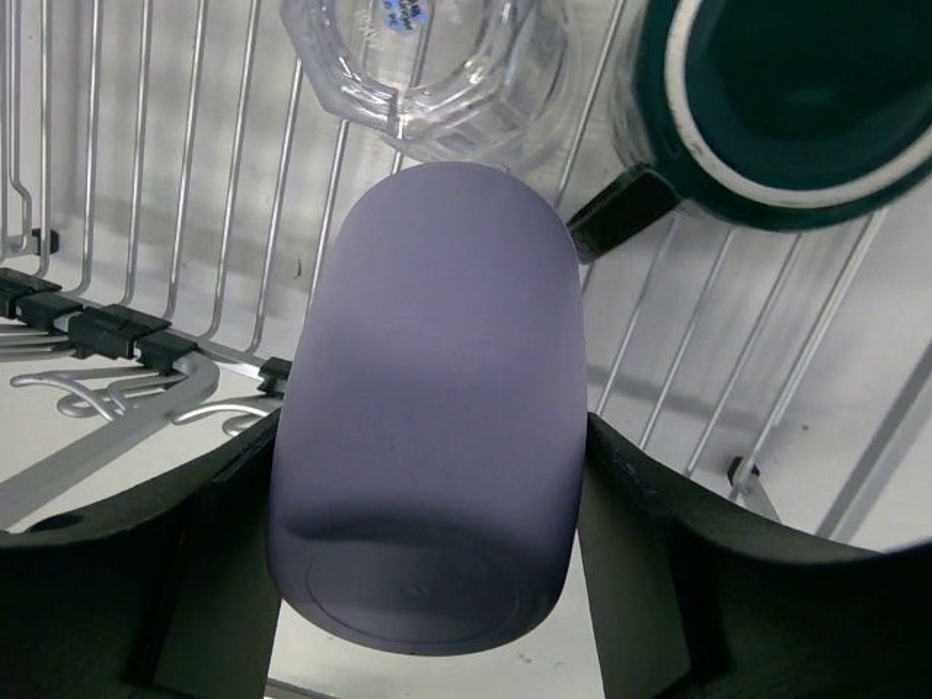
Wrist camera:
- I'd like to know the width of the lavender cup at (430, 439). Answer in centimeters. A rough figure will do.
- 6 centimeters.
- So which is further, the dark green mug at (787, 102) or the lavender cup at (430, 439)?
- The dark green mug.
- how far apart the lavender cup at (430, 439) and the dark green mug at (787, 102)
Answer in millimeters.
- 118 millimeters.
